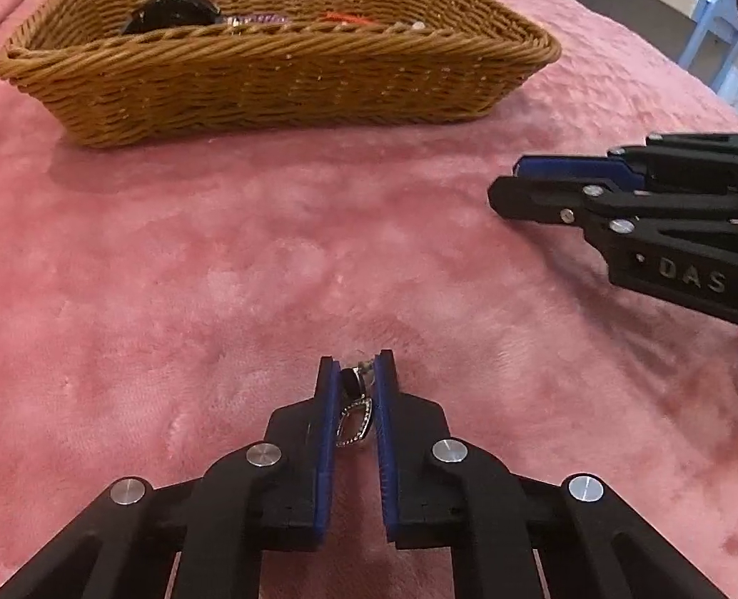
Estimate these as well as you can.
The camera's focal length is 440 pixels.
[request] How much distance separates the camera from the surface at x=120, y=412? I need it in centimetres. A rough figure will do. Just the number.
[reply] 11
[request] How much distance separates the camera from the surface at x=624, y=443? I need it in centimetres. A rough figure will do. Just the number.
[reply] 13
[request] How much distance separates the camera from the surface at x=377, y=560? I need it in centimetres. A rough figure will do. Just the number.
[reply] 10
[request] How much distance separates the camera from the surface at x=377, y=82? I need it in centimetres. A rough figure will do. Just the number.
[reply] 18
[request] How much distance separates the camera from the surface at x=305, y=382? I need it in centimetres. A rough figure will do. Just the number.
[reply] 12
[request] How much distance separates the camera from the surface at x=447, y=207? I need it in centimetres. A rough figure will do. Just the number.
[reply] 18
